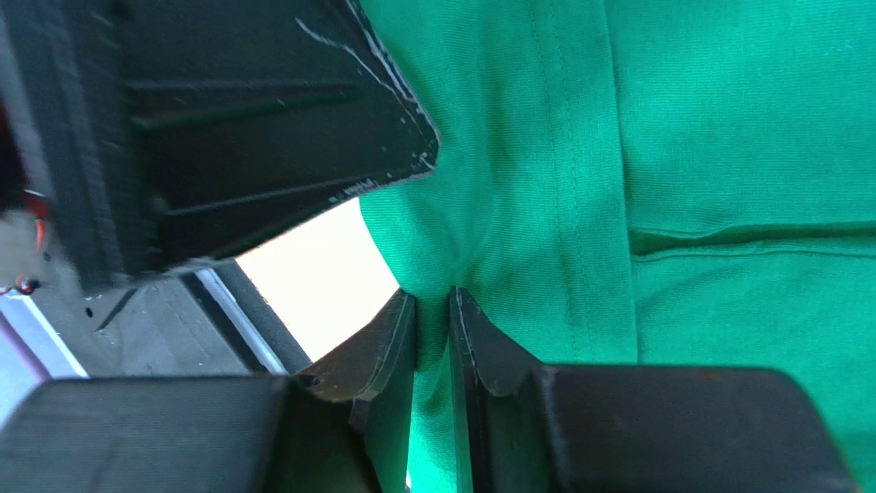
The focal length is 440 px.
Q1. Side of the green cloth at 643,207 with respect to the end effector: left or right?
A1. Right

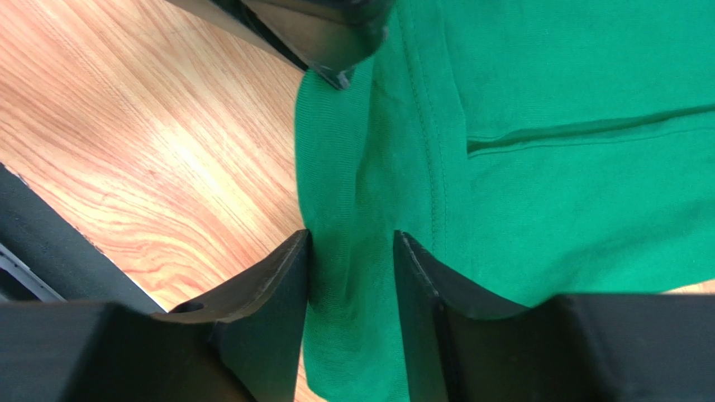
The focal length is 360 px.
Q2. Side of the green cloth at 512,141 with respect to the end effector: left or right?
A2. Right

